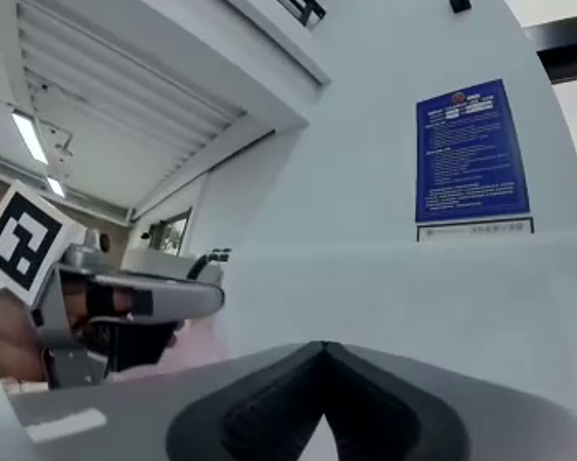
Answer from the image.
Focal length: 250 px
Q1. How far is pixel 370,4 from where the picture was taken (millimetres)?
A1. about 1219 millimetres

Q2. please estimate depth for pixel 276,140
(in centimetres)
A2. about 145.7 centimetres

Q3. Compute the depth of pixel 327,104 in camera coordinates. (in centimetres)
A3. about 117.4 centimetres

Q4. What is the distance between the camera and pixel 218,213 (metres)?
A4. about 1.779 metres

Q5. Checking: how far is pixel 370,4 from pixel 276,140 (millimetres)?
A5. about 1129 millimetres

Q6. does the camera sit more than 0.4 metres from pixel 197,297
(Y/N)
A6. N

